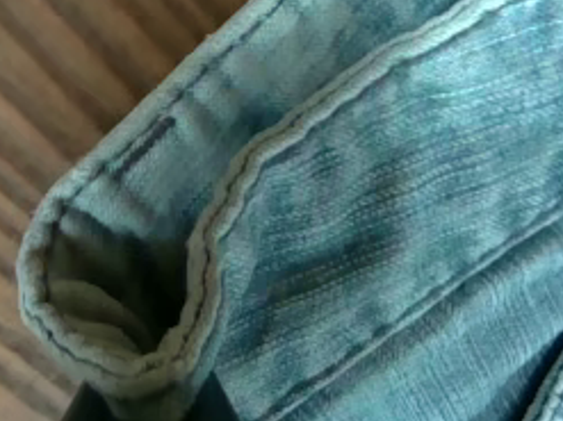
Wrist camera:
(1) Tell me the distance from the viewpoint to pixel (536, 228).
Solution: Approx. 14.0 cm.
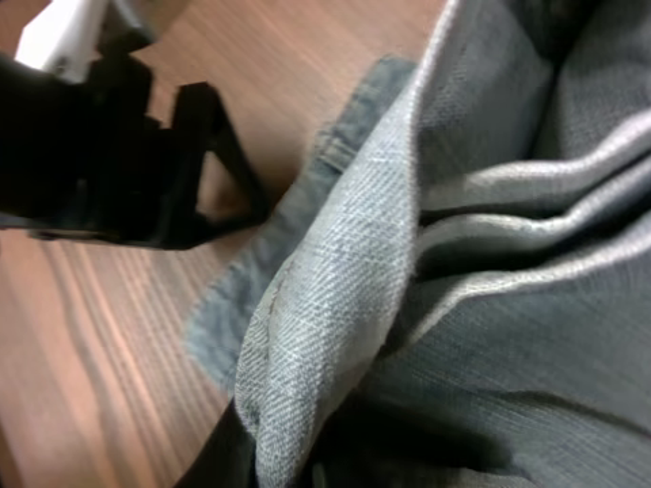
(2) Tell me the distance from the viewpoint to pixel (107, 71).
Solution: Approx. 15.0 cm.
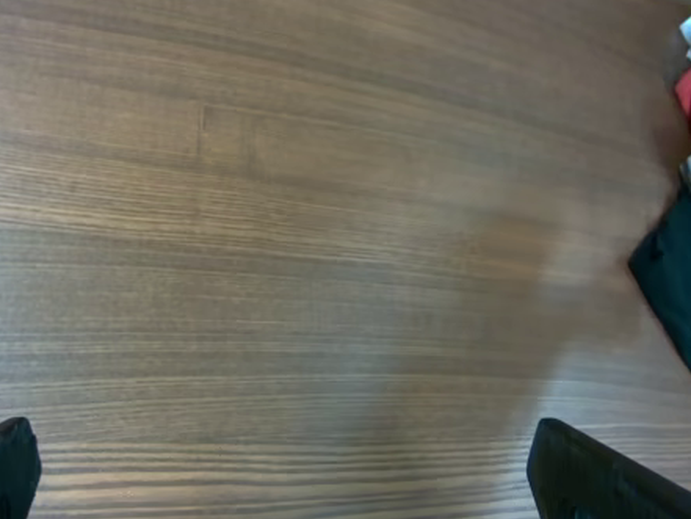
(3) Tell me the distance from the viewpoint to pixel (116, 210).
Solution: Approx. 29.6 cm.
